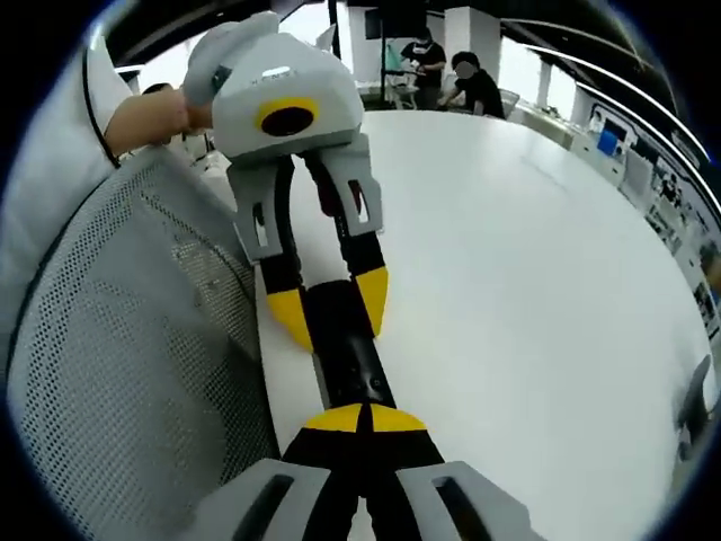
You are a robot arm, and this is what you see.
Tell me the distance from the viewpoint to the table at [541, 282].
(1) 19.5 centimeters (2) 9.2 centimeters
1
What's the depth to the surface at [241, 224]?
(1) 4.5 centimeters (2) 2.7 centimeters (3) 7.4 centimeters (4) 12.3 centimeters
4
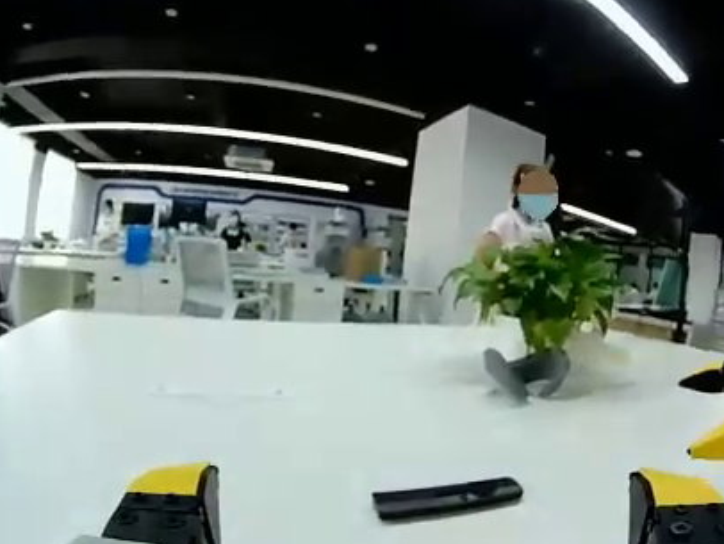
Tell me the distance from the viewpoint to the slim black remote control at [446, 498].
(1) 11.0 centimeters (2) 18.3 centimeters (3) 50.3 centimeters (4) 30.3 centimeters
4
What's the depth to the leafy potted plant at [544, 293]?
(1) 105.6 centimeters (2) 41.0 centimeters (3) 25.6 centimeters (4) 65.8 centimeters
4
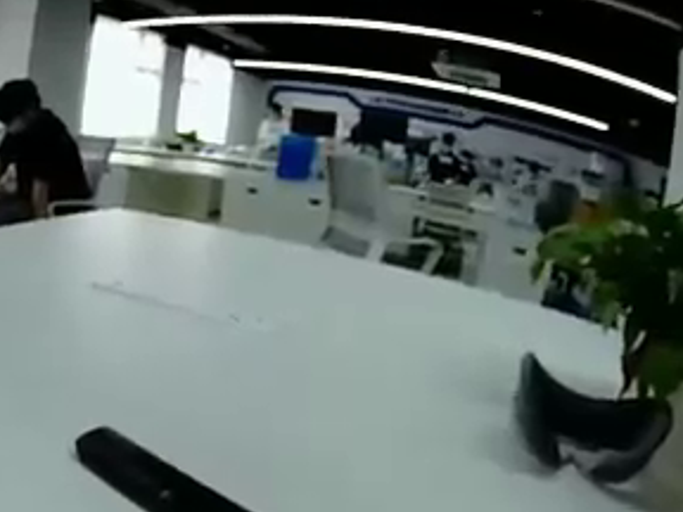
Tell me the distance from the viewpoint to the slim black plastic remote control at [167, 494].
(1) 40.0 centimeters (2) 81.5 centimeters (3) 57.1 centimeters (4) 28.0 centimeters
4
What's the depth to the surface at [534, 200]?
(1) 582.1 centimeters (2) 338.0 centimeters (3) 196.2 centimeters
2
